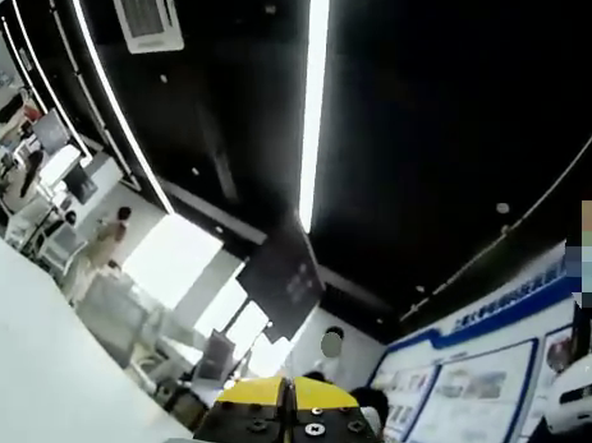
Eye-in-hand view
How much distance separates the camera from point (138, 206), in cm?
About 539.0 cm
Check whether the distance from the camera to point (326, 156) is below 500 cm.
Yes
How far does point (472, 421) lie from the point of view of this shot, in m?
About 1.103 m
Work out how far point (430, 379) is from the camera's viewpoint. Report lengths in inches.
About 82.3 in
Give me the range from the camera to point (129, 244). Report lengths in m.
About 4.862 m
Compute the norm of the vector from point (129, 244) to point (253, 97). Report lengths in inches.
About 167.4 in
